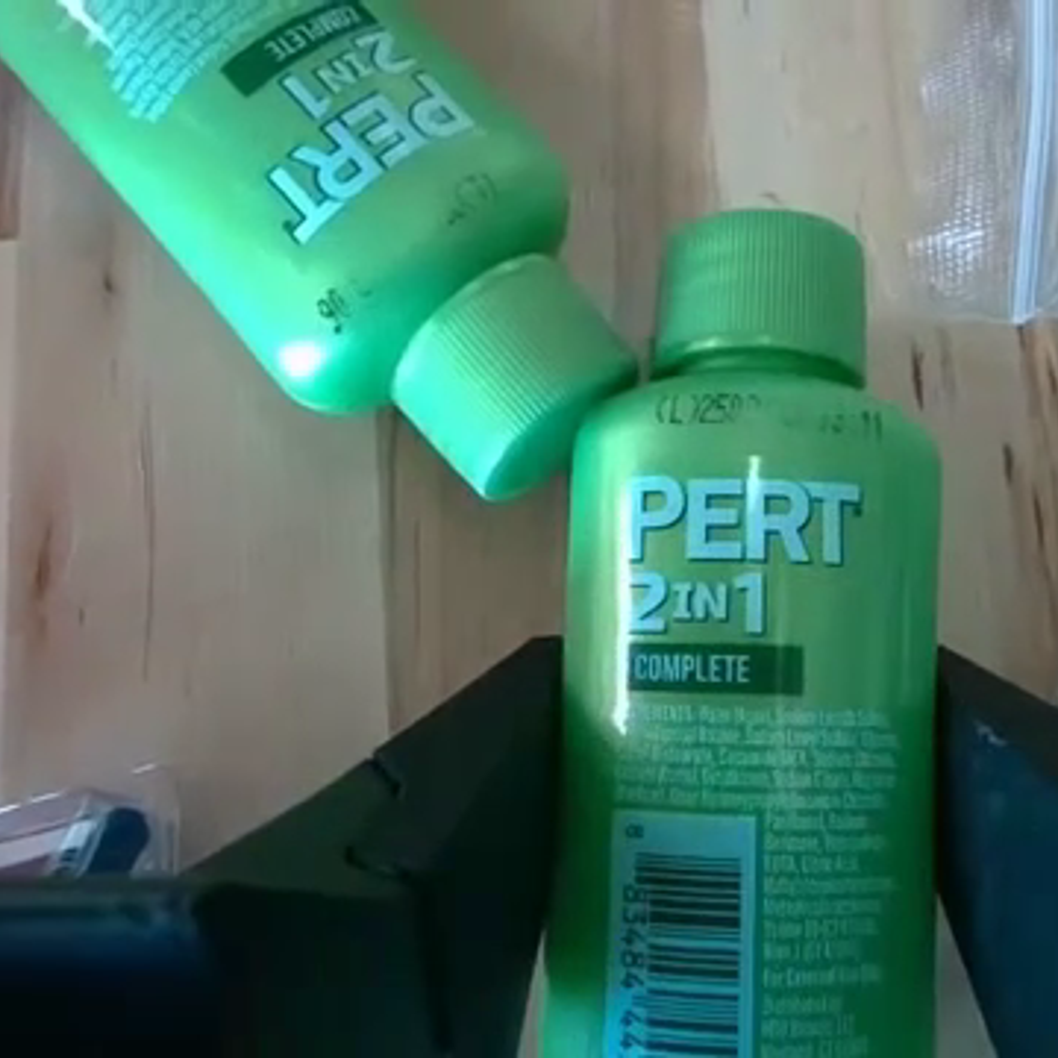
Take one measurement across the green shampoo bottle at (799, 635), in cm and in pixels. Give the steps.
Real size ≈ 3.3 cm
Endpoints: (569, 633), (937, 637)
Size in pixels = sqrt((937 - 569)^2 + (637 - 633)^2) = 368 px
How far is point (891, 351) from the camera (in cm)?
10.7
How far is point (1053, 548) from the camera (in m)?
0.104
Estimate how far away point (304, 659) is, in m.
0.100
